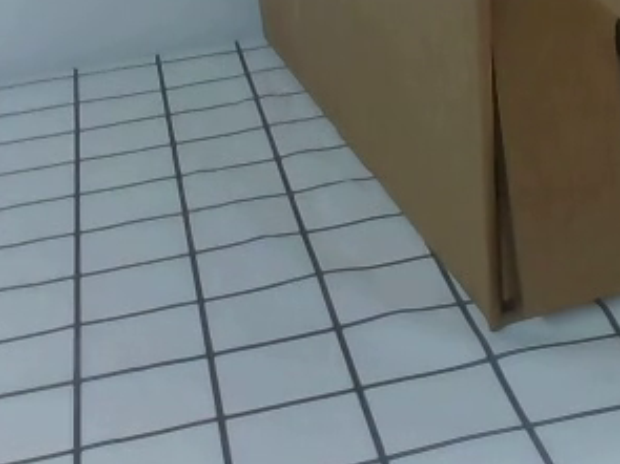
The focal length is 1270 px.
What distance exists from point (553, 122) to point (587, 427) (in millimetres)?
101

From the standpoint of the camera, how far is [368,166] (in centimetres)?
58.1

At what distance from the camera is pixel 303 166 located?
23.60 inches

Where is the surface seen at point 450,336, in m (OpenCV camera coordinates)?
(0.051, 0.038, 0.462)

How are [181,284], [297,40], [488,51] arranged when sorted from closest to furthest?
[488,51] → [181,284] → [297,40]

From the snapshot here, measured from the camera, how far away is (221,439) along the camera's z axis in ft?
1.402

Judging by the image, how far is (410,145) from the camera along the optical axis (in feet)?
1.669

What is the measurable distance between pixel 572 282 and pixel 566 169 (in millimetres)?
47

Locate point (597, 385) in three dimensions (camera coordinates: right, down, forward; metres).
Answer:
(0.097, 0.052, 0.429)

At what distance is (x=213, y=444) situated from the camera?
1.396 ft

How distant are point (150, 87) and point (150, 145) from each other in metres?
0.078

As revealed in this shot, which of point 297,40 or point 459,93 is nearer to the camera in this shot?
point 459,93

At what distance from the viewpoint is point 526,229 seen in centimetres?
44.4

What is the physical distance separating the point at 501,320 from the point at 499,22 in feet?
0.384

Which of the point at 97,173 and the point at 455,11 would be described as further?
the point at 97,173

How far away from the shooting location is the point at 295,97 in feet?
2.212

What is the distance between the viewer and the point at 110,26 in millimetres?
724

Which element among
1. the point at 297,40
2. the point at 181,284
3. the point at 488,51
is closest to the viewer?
the point at 488,51

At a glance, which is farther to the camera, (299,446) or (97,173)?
(97,173)

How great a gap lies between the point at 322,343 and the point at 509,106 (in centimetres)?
11.5

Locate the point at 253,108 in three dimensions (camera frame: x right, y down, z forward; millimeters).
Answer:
(-30, -65, 666)

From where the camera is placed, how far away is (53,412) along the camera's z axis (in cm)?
45.3
